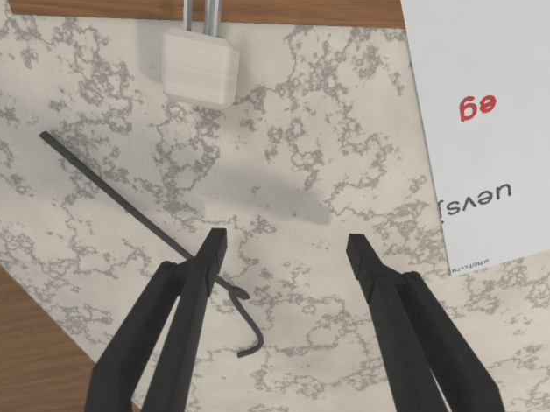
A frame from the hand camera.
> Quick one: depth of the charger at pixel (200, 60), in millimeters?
About 112 mm.
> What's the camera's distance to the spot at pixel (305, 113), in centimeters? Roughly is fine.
Somewhere near 15 cm.
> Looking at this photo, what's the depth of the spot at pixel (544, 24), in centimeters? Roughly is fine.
12 cm.
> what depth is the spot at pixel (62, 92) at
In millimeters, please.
Approximately 146 mm.
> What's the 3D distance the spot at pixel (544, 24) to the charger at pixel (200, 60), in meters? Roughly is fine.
They're about 0.16 m apart.
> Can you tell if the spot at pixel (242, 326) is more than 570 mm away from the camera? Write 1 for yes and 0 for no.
0
